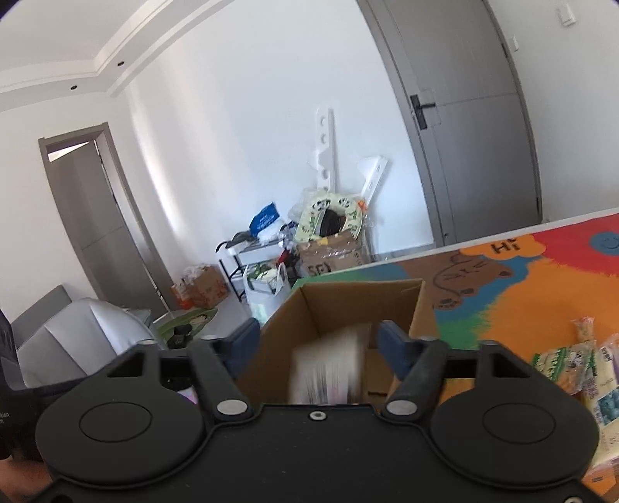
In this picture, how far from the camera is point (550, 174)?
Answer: The distance between the lens and point (550, 174) is 130 cm.
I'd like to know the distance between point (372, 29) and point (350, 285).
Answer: The distance of point (372, 29) from point (350, 285) is about 185 cm.
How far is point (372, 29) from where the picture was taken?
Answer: The z-distance from the camera to point (372, 29) is 140 cm.
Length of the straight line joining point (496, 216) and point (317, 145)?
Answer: Straight-line distance, point (496, 216) to point (317, 145): 133 cm.
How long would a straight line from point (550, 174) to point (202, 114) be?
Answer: Point (550, 174) and point (202, 114) are 250 cm apart.
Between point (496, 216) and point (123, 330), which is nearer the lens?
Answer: In the depth comparison of point (123, 330) and point (496, 216), the closer one is point (123, 330).
